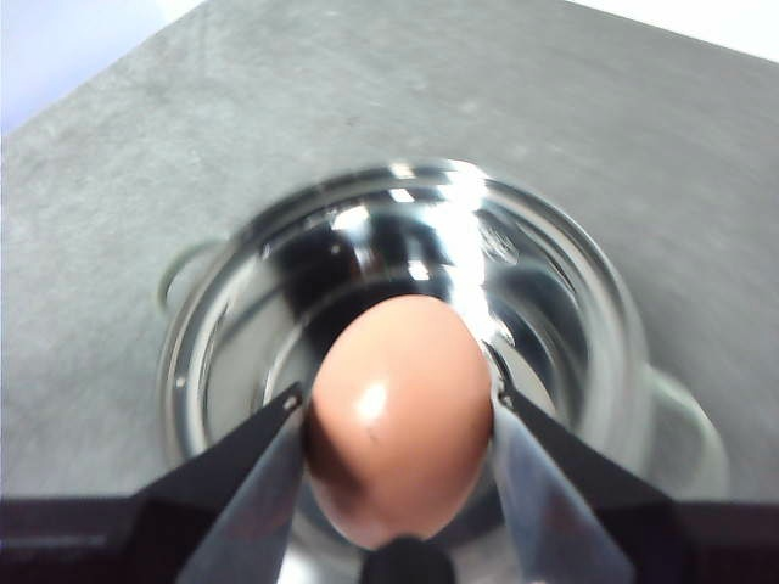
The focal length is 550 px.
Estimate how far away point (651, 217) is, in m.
0.448
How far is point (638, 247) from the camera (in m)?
0.435
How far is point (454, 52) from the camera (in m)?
0.597
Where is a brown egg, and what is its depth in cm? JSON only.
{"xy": [398, 426], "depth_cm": 10.7}
